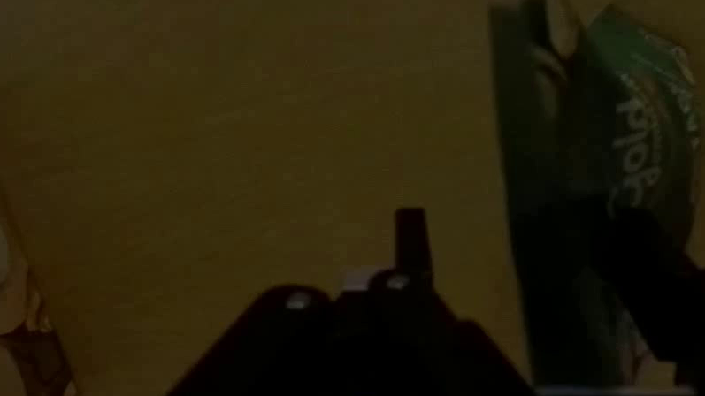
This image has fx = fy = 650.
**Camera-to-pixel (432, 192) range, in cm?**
31.2

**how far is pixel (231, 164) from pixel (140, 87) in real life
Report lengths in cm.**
6.0

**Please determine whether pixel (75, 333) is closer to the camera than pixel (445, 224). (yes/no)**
No.

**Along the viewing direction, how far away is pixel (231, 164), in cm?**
34.3

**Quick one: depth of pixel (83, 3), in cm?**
33.4

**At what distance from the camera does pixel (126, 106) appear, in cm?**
34.9

